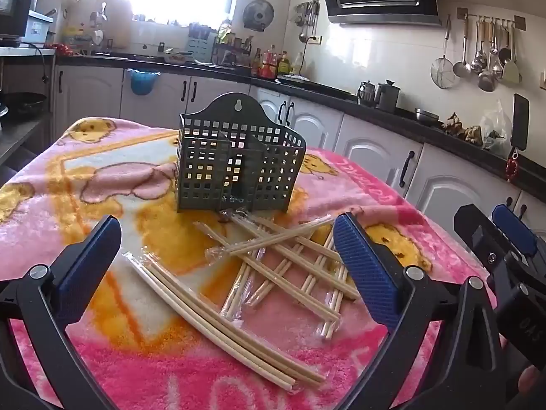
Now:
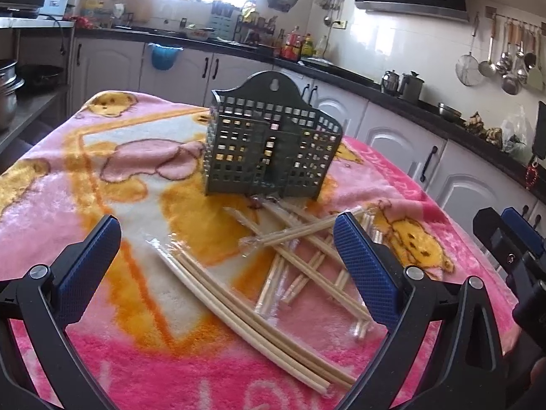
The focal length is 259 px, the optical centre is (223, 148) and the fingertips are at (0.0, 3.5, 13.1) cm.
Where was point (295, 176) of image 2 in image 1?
[262, 190]
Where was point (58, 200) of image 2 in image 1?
[42, 220]
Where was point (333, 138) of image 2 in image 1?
[297, 152]
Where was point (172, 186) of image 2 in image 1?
[146, 205]
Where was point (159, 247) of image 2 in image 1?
[132, 259]
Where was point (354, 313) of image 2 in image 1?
[320, 315]
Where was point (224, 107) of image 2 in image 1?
[191, 129]
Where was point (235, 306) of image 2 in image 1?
[202, 310]
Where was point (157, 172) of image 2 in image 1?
[133, 193]
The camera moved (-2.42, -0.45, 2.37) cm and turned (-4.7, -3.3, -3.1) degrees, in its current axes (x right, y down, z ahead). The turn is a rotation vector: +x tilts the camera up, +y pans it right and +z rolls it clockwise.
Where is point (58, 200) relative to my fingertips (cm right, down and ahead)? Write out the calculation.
Match in image 1: (42, 220)
Lens distortion: too large to triangulate
Depth ≈ 24.7 cm
Right of the camera ≈ -18.7 cm
Down from the camera ≈ 5.9 cm
From the fingertips = (right, down, depth) - fingertips = (-18.7, 5.9, 24.7) - (0.0, 3.5, 13.1) = (-18.7, 2.4, 11.6) cm
Between the fingers? no
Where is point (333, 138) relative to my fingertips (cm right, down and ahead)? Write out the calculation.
Match in image 1: (297, 152)
Lens distortion: too large to triangulate
Depth ≈ 33.5 cm
Right of the camera ≈ 15.2 cm
Down from the camera ≈ -1.4 cm
From the fingertips = (right, down, depth) - fingertips = (15.2, -1.4, 33.5) - (0.0, 3.5, 13.1) = (15.2, -4.9, 20.4) cm
Between the fingers? no
